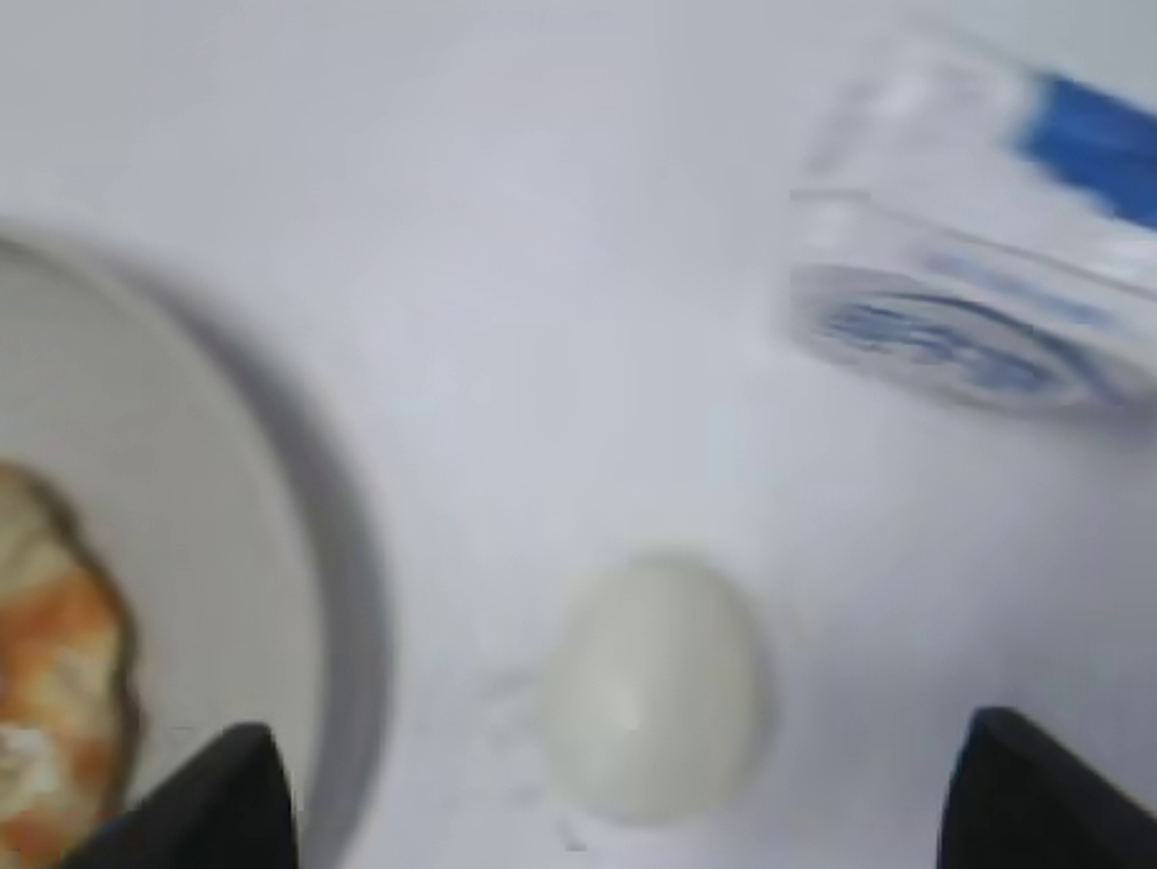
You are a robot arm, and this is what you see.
For the egg-like ball, the width is 0.057 m.
